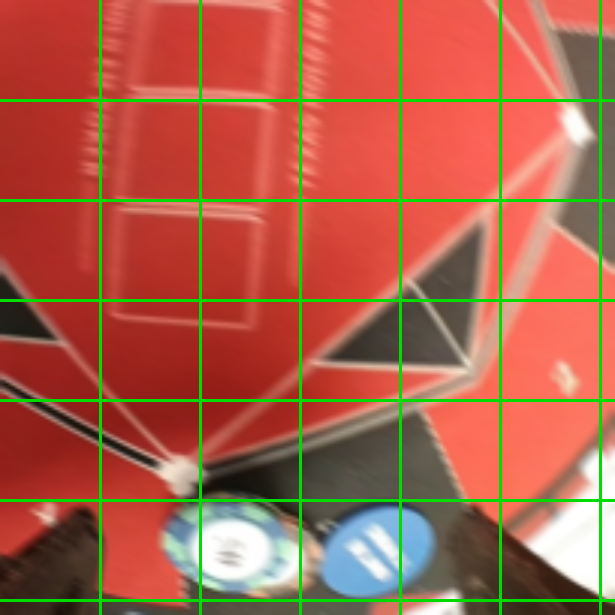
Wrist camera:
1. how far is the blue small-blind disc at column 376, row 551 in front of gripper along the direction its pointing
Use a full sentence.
In the pointing direction, the distance still to close between the jaws and the blue small-blind disc at column 376, row 551 is 0.038 m.
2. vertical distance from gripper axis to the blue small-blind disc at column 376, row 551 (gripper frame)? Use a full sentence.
In the gripper's frame, the blue small-blind disc at column 376, row 551 sits relative to its pointing line, up or down, at 0.062 m down.
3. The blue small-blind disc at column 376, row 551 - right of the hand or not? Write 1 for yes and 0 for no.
1
